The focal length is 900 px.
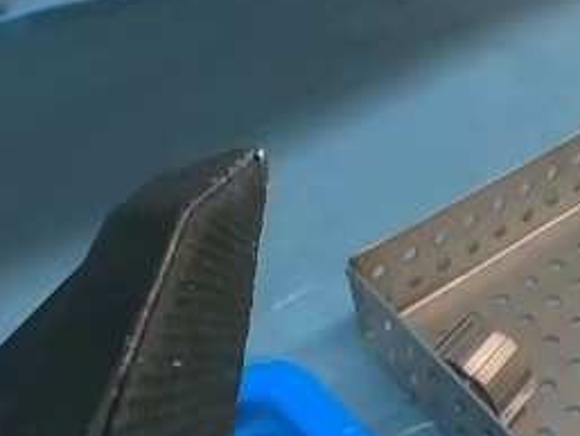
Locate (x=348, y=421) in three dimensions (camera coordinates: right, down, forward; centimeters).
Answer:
(1.8, 5.8, 26.8)

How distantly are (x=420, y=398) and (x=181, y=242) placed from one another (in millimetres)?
254

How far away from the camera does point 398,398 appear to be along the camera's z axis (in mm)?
330

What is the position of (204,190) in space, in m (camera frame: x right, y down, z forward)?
(-0.008, -0.003, 0.092)

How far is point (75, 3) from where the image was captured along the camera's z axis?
66.4 centimetres

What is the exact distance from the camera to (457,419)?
30.3 cm

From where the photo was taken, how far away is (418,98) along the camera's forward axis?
0.476m

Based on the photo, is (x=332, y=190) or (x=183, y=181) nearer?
(x=183, y=181)

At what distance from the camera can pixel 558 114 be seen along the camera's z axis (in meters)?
0.437

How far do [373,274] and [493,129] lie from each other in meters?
0.128

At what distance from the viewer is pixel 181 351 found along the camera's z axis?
80 millimetres

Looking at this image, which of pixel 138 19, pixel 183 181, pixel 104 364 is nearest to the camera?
pixel 104 364

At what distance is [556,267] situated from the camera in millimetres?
357

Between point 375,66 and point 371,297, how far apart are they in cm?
21.3

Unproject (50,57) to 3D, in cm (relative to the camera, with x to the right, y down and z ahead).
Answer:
(-15.5, -10.6, 60.3)

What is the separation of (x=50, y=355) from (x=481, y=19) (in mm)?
493

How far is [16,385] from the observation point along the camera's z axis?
0.072m

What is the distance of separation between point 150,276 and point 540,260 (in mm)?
304

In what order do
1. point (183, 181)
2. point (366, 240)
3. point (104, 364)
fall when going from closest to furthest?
point (104, 364) → point (183, 181) → point (366, 240)

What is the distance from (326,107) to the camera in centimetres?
48.9

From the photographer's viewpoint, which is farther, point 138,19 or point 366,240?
point 138,19

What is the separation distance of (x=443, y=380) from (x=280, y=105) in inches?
9.24

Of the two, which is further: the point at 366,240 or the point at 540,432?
the point at 366,240
